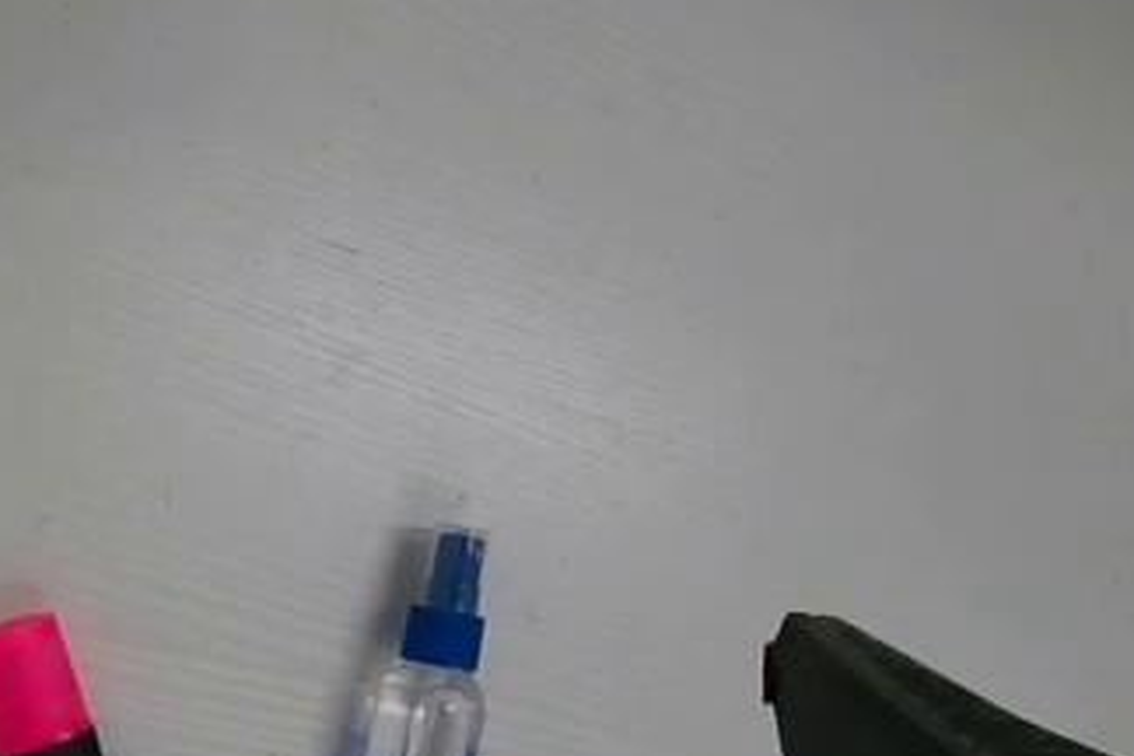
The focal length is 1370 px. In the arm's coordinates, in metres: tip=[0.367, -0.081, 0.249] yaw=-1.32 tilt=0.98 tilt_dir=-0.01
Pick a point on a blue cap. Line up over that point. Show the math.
Blue cap: pixel (442, 638)
Going straight down, the gripper lands at: (78, 585)
Error right in the image: about 0.097 m
Error up in the image: about -0.017 m
Image right, in the arm's axes = (cos(yaw), sin(yaw)) = (cos(-1.32), sin(-1.32)) = (0.248, -0.969)
Image up, in the arm's axes = (-sin(yaw), cos(yaw)) = (0.969, 0.248)
Move = error right * image right + error up * image up = 0.097 * (0.248, -0.969) + (-0.017) * (0.969, 0.248) = (0.008, -0.098) m
Goal = tip + move = (0.367, -0.081) + (0.008, -0.098) = (0.375, -0.179) m
Distance to move = sqrt(0.008^2 + (-0.098)^2) = 0.098 m
Already lined up (within 0.02 m)? 0.098 >= 0.02, so no
